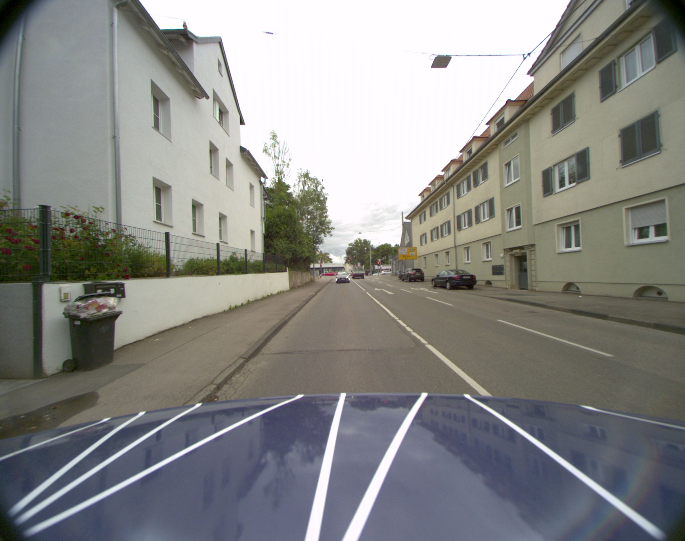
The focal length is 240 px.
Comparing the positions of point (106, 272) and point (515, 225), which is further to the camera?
point (515, 225)

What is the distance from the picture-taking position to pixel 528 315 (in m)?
8.65

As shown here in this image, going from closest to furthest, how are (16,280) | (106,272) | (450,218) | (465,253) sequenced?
(16,280)
(106,272)
(465,253)
(450,218)

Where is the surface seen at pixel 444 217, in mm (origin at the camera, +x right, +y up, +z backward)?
(10419, 5764, -24915)

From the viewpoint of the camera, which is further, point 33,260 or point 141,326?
point 141,326

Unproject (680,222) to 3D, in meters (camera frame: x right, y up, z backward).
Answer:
(10.61, 1.59, -7.57)

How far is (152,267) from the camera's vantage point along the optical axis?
6282 mm

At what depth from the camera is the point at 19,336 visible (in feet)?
11.2

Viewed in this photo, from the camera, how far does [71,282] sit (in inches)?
180

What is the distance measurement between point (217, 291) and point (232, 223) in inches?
215

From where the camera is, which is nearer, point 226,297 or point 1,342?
point 1,342

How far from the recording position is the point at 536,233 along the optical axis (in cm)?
1317

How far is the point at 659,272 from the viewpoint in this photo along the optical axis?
8101 mm

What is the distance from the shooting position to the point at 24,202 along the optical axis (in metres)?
5.72

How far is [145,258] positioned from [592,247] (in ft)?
53.8

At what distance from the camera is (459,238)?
71.6 ft

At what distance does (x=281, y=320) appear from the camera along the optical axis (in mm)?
7630

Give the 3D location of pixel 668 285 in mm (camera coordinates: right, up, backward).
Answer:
(10651, -416, -7883)

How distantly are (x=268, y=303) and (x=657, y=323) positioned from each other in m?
13.0

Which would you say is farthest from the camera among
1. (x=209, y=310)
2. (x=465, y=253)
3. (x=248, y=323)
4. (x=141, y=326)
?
(x=465, y=253)

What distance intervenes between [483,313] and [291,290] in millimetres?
14081

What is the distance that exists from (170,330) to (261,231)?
1176 centimetres

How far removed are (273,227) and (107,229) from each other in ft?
51.0
